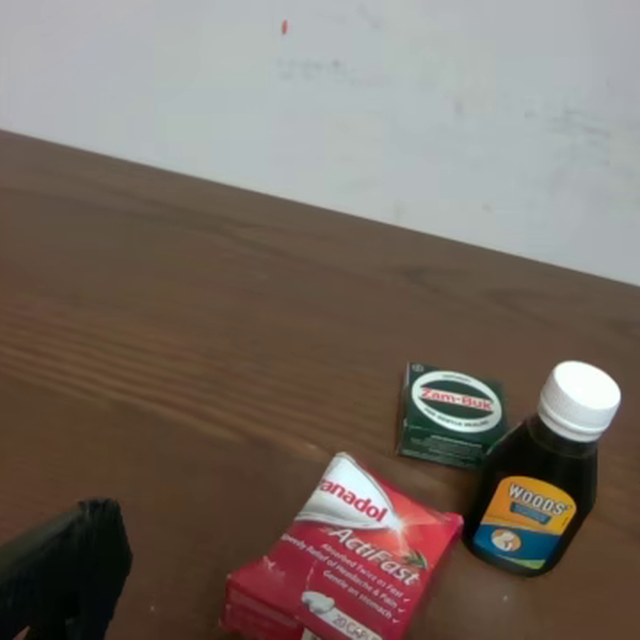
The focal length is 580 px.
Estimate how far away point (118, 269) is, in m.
0.45
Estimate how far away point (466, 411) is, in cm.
34.3
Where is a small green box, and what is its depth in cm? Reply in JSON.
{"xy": [450, 427], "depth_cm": 33.0}
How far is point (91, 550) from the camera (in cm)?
8.5
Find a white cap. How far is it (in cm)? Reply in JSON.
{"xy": [582, 390], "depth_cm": 23.5}
